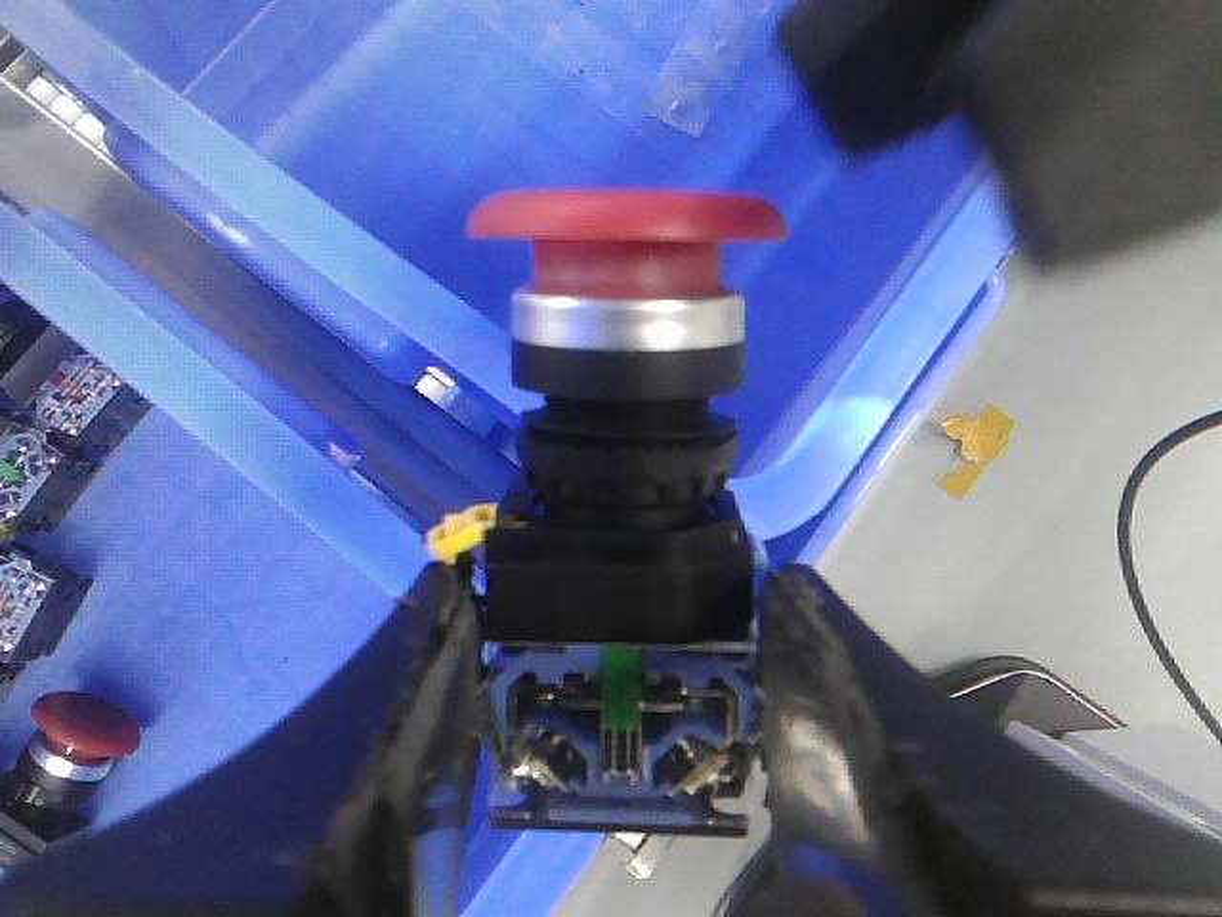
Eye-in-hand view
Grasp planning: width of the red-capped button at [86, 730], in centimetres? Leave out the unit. 3.3
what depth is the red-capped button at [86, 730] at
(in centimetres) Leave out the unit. 33.0
